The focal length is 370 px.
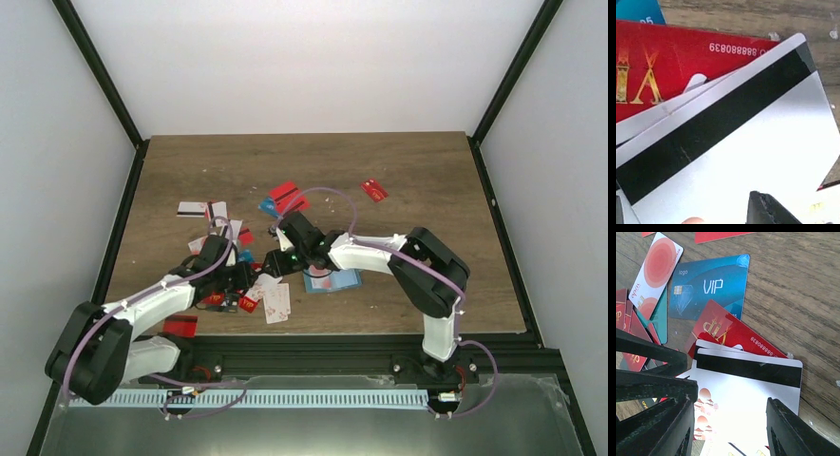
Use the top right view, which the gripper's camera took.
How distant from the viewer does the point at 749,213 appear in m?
0.101

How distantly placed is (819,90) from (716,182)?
0.058 m

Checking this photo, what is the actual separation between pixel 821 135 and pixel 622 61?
89 mm

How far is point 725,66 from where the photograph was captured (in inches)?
4.98

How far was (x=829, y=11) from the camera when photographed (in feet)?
0.508

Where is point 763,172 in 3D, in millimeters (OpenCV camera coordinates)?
(13, 22, 140)

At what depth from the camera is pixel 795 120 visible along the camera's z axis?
0.483 ft

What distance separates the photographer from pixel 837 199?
0.168m

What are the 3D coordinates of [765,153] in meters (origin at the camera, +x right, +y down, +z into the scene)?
(0.013, 0.015, 0.139)

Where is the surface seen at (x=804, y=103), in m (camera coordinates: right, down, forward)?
(0.030, -0.004, 0.149)

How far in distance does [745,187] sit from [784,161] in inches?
0.79

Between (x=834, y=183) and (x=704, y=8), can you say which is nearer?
(x=704, y=8)

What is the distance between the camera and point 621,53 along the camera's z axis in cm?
10.5

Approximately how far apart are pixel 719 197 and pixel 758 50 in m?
0.054

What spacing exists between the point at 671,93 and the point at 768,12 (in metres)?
0.050

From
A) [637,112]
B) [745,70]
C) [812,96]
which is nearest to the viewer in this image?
[637,112]

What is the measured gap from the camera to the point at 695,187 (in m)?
0.123

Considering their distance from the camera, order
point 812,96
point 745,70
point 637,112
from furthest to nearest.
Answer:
point 812,96, point 745,70, point 637,112

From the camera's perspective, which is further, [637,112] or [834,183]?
[834,183]

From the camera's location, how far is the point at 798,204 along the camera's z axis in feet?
0.504

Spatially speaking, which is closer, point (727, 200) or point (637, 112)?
point (637, 112)

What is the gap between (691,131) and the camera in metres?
0.121

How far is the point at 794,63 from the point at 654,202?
7.3 centimetres
